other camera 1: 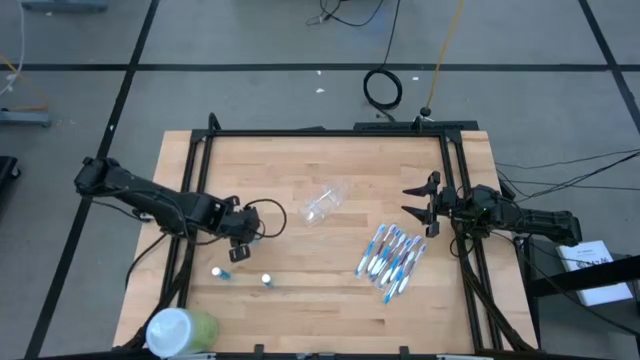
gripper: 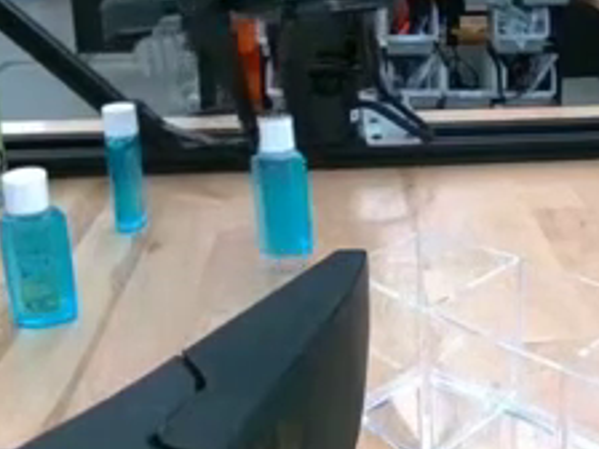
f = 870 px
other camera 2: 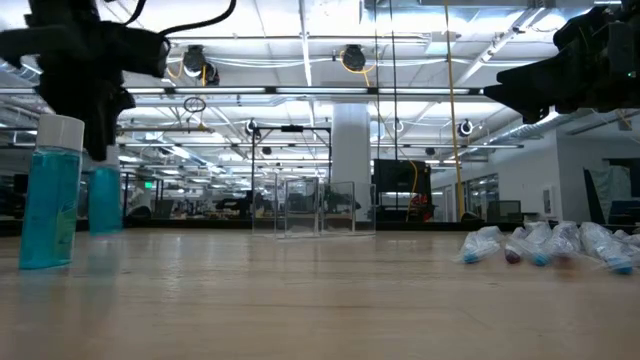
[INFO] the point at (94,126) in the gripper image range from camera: 0.816m
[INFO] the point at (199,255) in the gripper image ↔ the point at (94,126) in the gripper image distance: 0.259m
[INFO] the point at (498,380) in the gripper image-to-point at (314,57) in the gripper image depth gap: 0.278m
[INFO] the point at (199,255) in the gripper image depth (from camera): 0.611m
